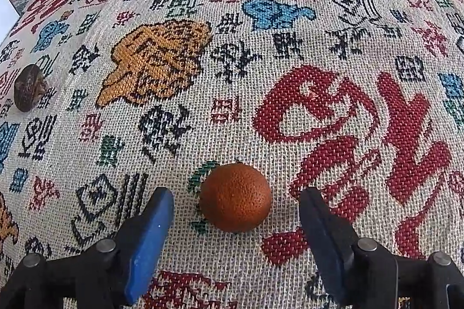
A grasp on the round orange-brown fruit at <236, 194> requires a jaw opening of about 32 millimetres.
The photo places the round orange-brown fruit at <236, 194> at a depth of 109 millimetres.
